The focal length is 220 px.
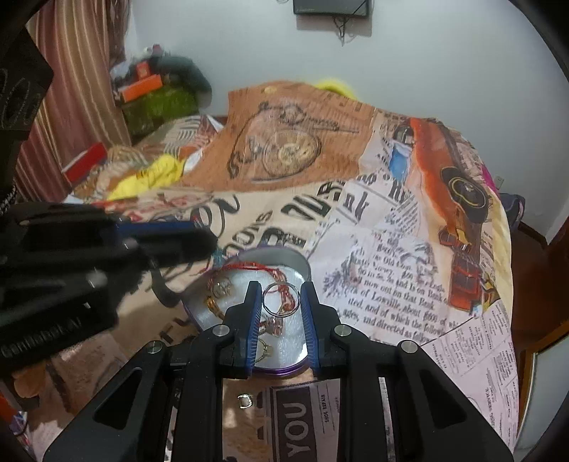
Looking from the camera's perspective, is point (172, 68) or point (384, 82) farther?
point (172, 68)

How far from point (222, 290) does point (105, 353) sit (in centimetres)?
13.4

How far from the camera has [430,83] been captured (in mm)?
734

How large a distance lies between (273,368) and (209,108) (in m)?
1.781

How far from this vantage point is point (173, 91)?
1153mm

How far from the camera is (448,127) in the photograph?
440 millimetres

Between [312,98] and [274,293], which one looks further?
[312,98]

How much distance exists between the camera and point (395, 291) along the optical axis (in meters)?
0.170

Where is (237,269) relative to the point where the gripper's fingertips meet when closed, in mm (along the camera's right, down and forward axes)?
(-32, -9, 41)

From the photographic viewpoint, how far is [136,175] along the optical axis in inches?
19.10

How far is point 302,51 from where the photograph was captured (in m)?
0.916

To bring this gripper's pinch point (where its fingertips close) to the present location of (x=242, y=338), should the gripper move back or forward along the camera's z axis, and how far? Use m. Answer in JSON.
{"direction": "back", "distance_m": 0.052}

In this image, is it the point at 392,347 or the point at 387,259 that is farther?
the point at 387,259

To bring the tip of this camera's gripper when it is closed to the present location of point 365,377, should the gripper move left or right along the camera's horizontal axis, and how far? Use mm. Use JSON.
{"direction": "right", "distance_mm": 26}

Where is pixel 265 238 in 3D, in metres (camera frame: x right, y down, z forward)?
(-0.011, 0.004, 0.211)

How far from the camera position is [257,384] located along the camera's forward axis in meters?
0.132

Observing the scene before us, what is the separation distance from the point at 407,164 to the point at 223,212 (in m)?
0.393

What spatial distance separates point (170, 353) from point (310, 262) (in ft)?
0.497

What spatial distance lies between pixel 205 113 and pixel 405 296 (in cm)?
181.5

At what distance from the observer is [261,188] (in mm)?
412

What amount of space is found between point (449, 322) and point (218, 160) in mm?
529

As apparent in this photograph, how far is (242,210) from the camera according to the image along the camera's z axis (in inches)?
10.80

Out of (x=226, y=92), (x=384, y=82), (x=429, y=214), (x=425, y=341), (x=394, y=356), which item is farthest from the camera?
(x=226, y=92)

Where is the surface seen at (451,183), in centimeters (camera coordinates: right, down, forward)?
(39.8, -11.8, 37.5)

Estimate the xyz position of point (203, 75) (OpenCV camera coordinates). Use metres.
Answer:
(-0.535, -1.158, 1.225)

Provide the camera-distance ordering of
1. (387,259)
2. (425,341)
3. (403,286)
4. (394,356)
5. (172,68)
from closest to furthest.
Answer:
(394,356) → (425,341) → (403,286) → (387,259) → (172,68)

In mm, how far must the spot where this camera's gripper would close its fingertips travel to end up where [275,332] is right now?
30
